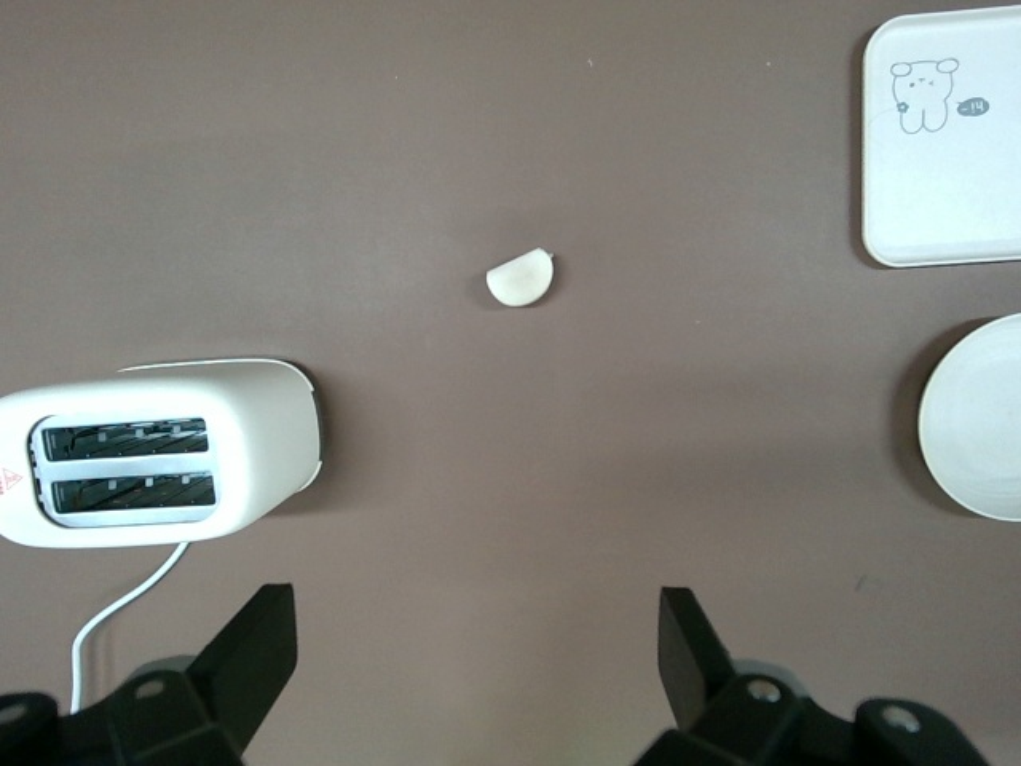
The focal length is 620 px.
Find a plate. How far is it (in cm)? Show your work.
Location: (969, 414)
Edge pixels: (969, 334), (969, 509)
Size in the image = 509 - 334 = 175 px
Actual size ≈ 16.9 cm
Distance from the camera = focal length × actual size / size in the image = 620 × 16.9 / 175 = 59.9 cm
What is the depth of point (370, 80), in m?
0.577
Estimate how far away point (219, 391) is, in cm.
46.1
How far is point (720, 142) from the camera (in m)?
0.575
